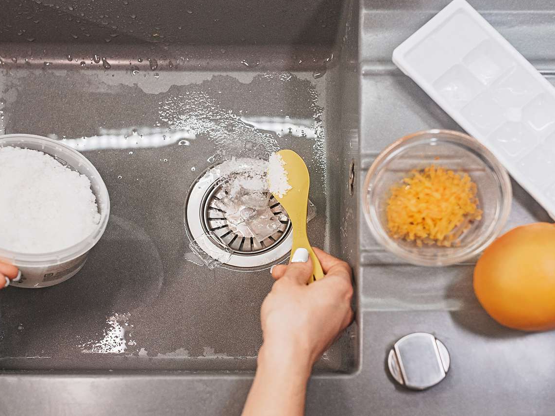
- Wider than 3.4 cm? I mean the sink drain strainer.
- Yes
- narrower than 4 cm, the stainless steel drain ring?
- No
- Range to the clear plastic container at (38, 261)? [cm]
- Approx. 60.7 cm
